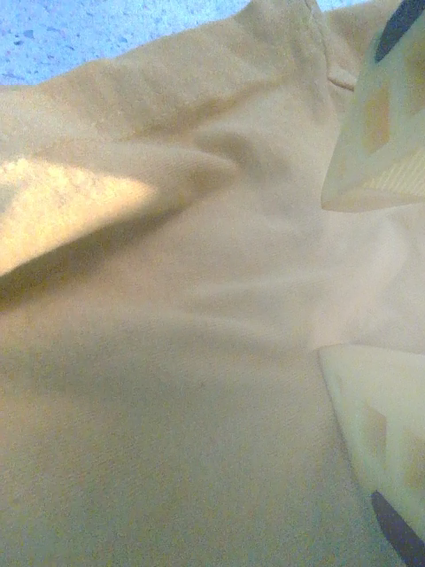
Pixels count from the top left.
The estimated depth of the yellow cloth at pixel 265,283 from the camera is 9.7 centimetres.
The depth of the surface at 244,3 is 17.4 centimetres.
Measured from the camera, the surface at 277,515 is 7.0 centimetres away.
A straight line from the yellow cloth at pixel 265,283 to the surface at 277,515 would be 5.5 centimetres long.
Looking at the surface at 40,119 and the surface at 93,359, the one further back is the surface at 40,119.
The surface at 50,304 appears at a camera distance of 8.3 centimetres.
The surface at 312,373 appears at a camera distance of 8.7 centimetres.
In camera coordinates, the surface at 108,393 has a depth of 7.6 centimetres.
